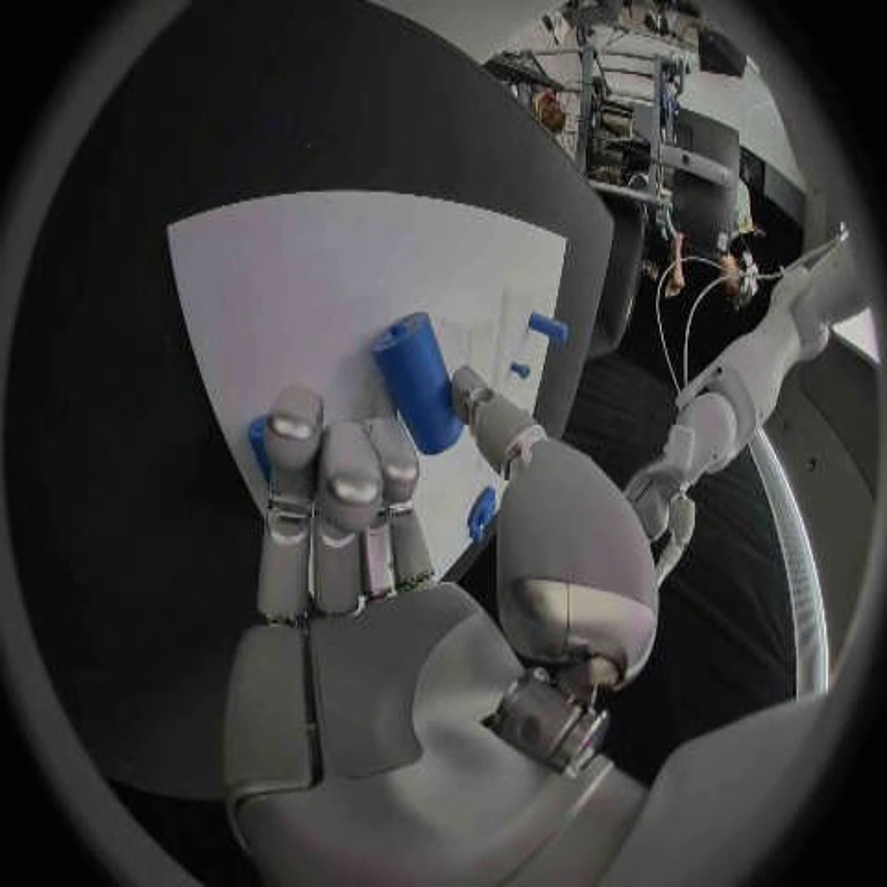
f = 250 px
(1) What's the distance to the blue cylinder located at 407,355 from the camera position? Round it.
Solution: 12 centimeters.
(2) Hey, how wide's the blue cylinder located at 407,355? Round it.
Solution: 3 centimeters.
